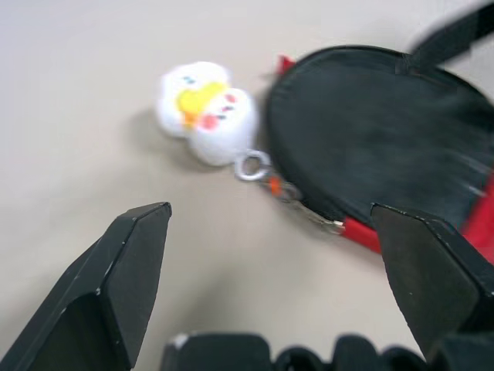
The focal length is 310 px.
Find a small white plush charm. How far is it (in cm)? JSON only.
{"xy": [208, 112], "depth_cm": 17.7}
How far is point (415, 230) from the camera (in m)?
0.079
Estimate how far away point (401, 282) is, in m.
0.084
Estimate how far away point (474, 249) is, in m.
0.068
